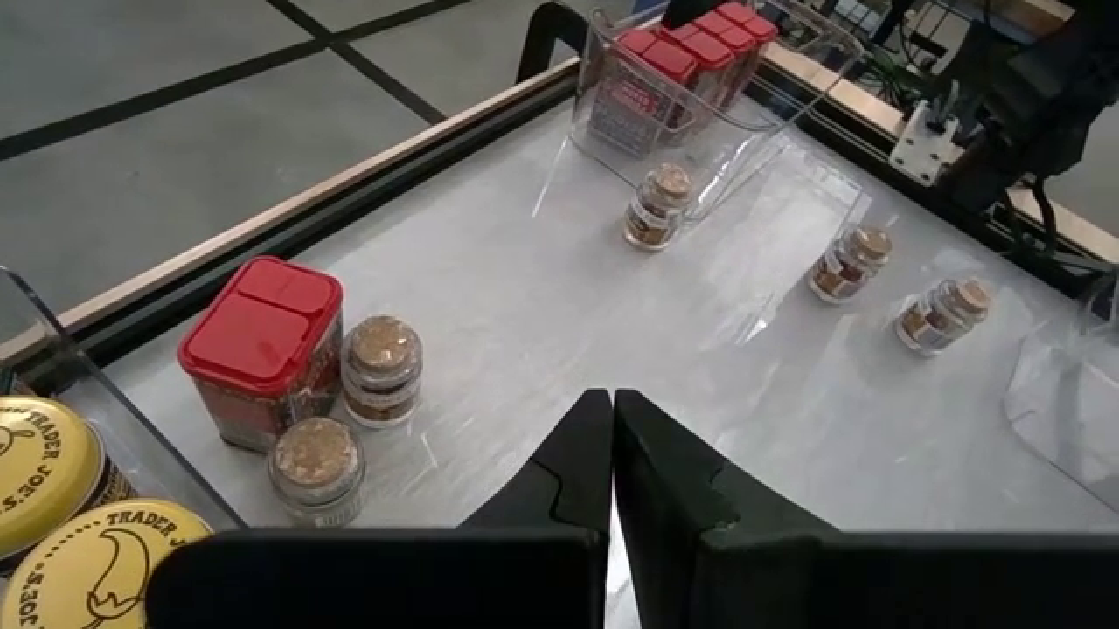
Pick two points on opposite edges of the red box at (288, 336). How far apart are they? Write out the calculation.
Real span ≈ 7.1 cm
Opposite edges: (199, 394), (341, 302)
Apparent span = √((341 - 199)² + (394 - 302)²) = 169 px
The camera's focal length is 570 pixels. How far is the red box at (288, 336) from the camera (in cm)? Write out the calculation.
Distance = focal length · real span / apparent span = 570 · 7.1 / 169 = 23.9 cm
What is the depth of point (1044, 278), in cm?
56.3
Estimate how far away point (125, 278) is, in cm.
123.9
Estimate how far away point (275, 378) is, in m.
0.23
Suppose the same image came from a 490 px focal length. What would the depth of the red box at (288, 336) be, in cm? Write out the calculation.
Distance = focal length · real span / apparent span = 490 · 7.1 / 169 = 20.6 cm
